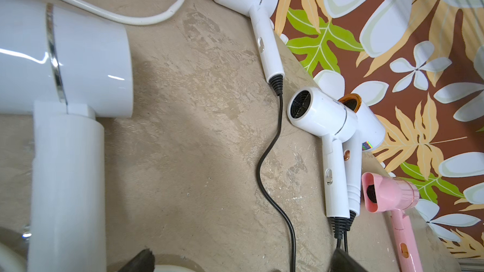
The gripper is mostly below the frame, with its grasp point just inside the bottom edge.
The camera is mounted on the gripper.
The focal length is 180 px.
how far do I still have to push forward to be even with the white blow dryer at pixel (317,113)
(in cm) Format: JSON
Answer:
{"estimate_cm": 22.2}
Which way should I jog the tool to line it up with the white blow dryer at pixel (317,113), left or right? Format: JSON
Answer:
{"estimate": "right"}
